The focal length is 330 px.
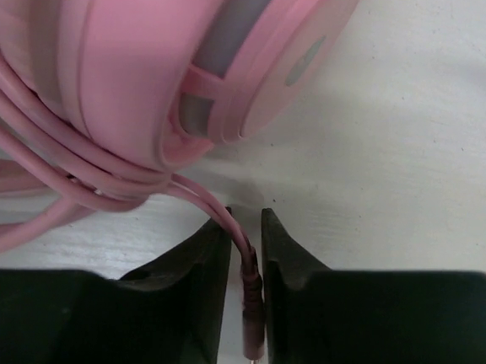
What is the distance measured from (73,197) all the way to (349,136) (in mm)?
115

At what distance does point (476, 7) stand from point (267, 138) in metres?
0.114

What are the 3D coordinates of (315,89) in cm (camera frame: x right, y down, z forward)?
(3.2, -4.1, 14.5)

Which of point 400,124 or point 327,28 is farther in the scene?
point 400,124

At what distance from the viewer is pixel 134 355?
45mm

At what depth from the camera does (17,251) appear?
0.485ft

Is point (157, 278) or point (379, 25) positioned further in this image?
point (379, 25)

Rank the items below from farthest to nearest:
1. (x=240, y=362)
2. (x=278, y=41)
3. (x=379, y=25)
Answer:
(x=240, y=362) → (x=379, y=25) → (x=278, y=41)

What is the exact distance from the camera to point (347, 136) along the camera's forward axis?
0.491 ft

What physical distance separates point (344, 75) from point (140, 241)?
0.118 meters

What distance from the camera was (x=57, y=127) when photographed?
0.233ft

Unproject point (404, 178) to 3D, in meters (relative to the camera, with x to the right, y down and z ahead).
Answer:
(0.078, -0.002, 0.155)

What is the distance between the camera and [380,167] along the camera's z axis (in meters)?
0.153

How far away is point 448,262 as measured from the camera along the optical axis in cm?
16.5

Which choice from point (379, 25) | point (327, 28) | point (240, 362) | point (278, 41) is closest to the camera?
point (278, 41)

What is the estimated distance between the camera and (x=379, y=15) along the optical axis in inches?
5.56

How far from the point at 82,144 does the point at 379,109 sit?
0.413 ft

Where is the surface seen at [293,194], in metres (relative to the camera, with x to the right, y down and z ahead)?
(0.023, 0.006, 0.152)

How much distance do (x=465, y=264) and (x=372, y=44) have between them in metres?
0.121

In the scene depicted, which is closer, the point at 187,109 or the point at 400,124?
the point at 187,109

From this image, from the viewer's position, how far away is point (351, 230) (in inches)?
6.21

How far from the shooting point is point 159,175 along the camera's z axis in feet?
0.295

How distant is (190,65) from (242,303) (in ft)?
0.417
